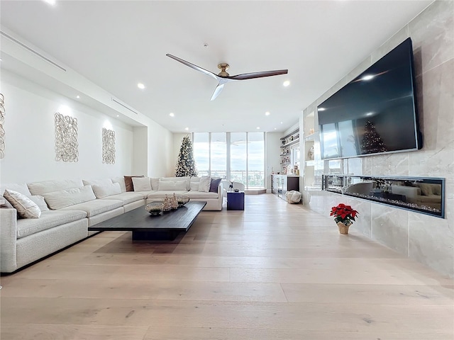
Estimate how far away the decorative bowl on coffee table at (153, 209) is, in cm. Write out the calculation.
Endpoints: (145, 208), (163, 208)
Real span ≈ 28.5 cm
Span in pixels = 163 - 145 = 18 px
Focal length ≈ 200 px
Distance from the camera = focal length × real span / span in pixels = 200 × 28.5 / 18 = 316.7 cm
